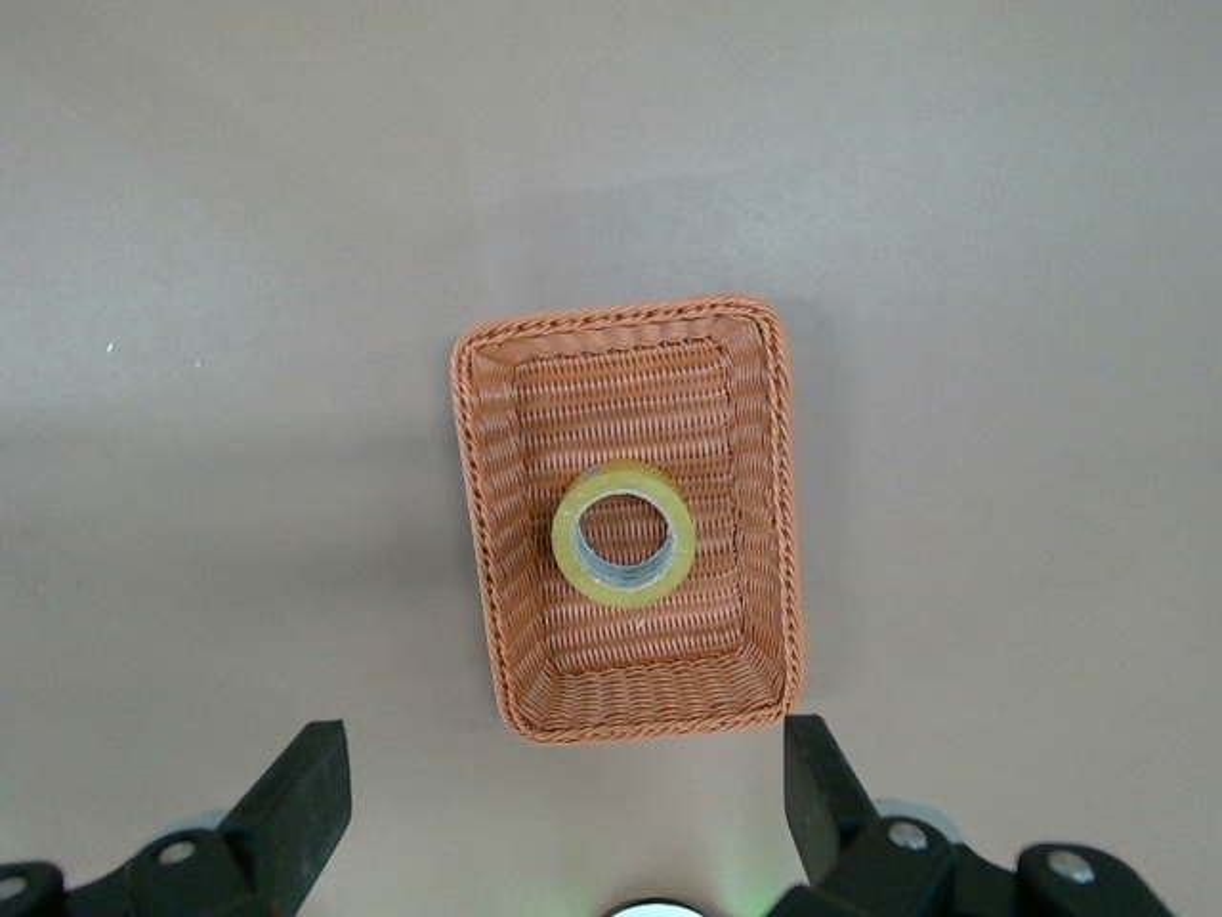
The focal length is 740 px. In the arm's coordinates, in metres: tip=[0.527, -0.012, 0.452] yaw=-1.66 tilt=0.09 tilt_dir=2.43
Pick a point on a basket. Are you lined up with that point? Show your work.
Basket: pixel (619, 318)
Going straight down, the gripper lands at: (625, 431)
Error right in the picture ≈ -0.002 m
Error up in the picture ≈ 0.090 m
Picture right, in the arm's axes = (cos(yaw), sin(yaw)) = (cos(-1.66), sin(-1.66)) = (-0.089, -0.996)
Picture up, in the arm's axes = (-sin(yaw), cos(yaw)) = (0.996, -0.089)
Move = error right × picture right + error up × picture up = -0.002 × (-0.089, -0.996) + 0.090 × (0.996, -0.089) = (0.090, -0.006) m
Goal = tip + move = (0.527, -0.012) + (0.090, -0.006) = (0.617, -0.018) m
Length of the move = √(0.090² + (-0.006)²) = 0.090 m
Lined up (within 0.02 m)? 0.090 ≥ 0.02, so no
